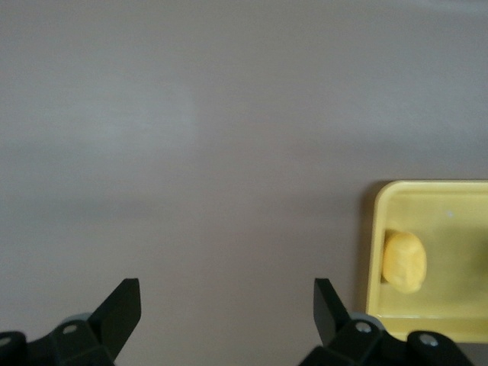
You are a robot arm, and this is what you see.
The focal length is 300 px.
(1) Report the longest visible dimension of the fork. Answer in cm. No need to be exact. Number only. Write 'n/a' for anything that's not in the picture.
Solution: n/a
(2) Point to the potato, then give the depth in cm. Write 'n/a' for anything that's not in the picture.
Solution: <403, 261>, 43 centimeters
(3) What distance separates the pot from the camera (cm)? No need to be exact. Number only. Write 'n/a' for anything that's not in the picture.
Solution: n/a
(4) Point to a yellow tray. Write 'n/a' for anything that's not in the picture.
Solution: <375, 252>
